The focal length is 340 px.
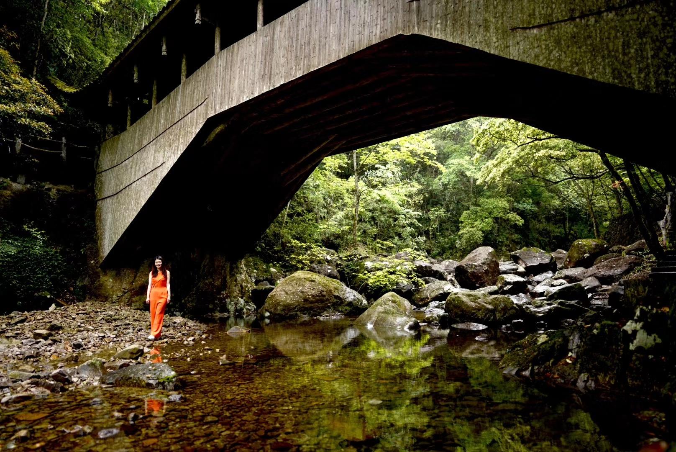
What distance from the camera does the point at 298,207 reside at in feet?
56.0

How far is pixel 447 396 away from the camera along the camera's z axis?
3.56 meters

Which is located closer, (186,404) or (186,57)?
(186,404)

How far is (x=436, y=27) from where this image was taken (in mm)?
4328

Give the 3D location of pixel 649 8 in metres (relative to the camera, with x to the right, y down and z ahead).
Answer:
(2.82, -1.97, 3.12)

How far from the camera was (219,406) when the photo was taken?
3.17 meters

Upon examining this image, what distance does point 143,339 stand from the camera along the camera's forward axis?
20.6 feet

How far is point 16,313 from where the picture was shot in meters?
7.48

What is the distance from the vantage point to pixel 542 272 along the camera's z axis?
17406 mm

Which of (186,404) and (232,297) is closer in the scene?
(186,404)

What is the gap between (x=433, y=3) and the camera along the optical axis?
14.2ft

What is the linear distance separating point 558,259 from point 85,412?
2250cm

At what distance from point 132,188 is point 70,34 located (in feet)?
30.7

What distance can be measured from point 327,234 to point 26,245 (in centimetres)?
1174

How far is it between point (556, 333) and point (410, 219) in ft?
55.0

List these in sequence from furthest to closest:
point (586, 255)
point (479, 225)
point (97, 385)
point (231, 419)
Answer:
point (479, 225) > point (586, 255) > point (97, 385) > point (231, 419)

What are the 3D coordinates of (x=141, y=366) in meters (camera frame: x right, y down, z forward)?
(-2.20, 1.57, 3.85)

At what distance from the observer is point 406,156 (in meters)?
14.5

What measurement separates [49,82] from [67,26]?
11.8 ft

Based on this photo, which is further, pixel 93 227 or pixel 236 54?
pixel 93 227

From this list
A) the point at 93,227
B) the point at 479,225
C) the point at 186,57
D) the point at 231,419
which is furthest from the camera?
the point at 479,225

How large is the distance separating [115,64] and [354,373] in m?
10.8

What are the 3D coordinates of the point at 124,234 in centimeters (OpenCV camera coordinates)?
(-565, 24, 909)
